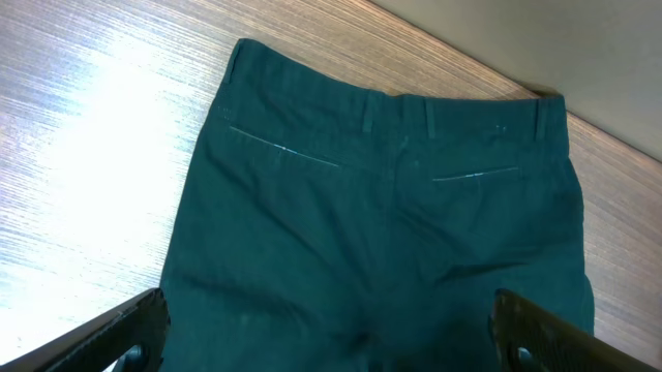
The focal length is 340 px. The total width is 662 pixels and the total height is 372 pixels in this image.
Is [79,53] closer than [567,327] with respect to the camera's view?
No

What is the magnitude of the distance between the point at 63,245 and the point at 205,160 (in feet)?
0.537

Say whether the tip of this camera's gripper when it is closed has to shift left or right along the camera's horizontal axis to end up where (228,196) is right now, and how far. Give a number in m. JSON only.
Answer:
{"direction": "left", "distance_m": 0.111}

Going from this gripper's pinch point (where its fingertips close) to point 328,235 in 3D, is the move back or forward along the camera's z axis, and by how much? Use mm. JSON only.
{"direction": "forward", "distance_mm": 287}

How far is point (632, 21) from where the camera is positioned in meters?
0.289

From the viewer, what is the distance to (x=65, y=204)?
13.29 inches

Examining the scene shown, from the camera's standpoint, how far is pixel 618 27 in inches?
11.86

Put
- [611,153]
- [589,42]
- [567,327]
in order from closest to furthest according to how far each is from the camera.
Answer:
[567,327] → [589,42] → [611,153]

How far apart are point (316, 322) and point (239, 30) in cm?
33.8

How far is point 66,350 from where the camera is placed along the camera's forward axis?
0.200 feet

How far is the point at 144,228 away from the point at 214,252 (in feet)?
0.256

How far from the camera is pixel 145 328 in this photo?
0.274 ft

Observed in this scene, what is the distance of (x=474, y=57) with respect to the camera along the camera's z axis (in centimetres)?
43.4

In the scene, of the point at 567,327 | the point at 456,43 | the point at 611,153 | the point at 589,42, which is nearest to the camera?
the point at 567,327

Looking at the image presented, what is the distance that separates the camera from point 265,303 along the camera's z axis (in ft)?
1.178

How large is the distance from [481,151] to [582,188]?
171 millimetres

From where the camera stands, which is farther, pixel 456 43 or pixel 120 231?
pixel 456 43

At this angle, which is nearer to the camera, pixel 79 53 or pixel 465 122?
pixel 79 53

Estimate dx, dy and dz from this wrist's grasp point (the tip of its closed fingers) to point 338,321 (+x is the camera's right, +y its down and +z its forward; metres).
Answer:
(0.008, 0.117, 0.277)

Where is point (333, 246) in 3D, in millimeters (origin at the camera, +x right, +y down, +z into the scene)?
(2, 68, 382)

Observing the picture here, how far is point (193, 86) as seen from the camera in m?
0.366

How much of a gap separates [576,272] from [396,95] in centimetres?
34.0

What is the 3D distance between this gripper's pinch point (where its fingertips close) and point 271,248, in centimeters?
28.1

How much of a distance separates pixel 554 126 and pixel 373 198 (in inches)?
10.89

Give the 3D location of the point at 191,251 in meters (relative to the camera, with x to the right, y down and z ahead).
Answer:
(-0.147, 0.068, 0.351)

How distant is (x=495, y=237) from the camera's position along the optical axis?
0.433m

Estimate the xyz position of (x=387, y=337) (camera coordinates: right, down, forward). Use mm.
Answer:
(64, 175, 387)
